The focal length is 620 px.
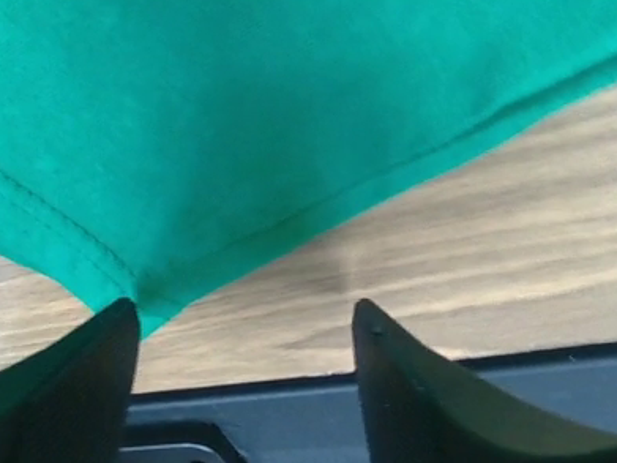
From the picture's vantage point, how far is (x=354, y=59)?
0.109 metres

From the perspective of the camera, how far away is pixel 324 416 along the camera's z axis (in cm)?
20.8

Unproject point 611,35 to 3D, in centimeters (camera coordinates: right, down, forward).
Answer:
(4.9, -3.2, 10.3)

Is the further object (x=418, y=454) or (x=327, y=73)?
(x=327, y=73)

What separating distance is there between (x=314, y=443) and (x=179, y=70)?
6.09 inches

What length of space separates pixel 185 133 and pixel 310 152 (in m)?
0.025

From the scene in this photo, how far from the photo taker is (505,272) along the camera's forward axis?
152 mm

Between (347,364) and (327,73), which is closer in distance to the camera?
(327,73)

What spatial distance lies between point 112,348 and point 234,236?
0.037 metres

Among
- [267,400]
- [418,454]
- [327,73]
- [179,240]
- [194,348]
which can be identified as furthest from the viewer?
[267,400]

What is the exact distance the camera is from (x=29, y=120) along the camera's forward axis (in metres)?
0.120

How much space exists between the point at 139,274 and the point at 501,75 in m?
0.095

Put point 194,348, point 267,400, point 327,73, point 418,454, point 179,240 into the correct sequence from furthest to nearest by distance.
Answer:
point 267,400 > point 194,348 > point 179,240 > point 327,73 > point 418,454

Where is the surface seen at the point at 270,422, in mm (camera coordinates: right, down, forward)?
(-13, 66, 214)

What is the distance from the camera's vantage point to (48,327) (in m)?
0.177

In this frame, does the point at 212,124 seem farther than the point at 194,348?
No

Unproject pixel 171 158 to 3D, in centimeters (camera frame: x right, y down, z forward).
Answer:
(-2.8, -1.5, 12.6)

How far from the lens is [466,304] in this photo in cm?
16.2

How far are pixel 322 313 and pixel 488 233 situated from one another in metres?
0.049

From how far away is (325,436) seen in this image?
21.8 cm

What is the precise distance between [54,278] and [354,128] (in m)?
0.088

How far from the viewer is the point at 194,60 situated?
0.361ft

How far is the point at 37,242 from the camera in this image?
14.5cm
